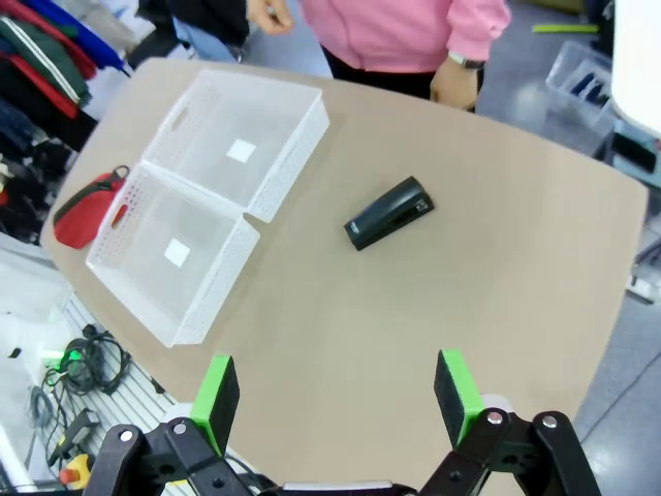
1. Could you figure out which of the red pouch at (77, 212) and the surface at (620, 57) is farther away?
the red pouch at (77, 212)
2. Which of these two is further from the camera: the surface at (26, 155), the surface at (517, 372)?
the surface at (26, 155)
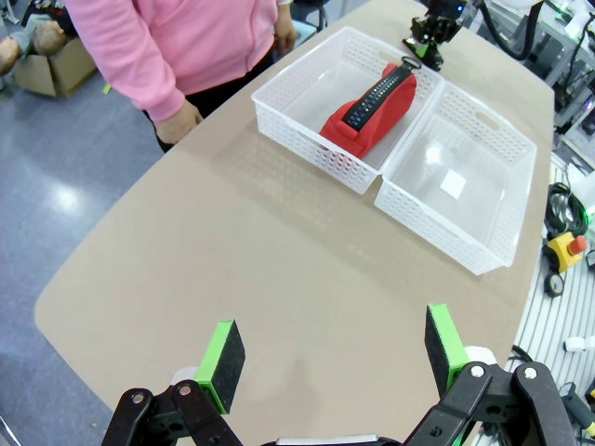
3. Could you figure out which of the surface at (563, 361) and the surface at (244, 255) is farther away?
the surface at (563, 361)
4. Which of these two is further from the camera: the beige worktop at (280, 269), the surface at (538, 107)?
the surface at (538, 107)
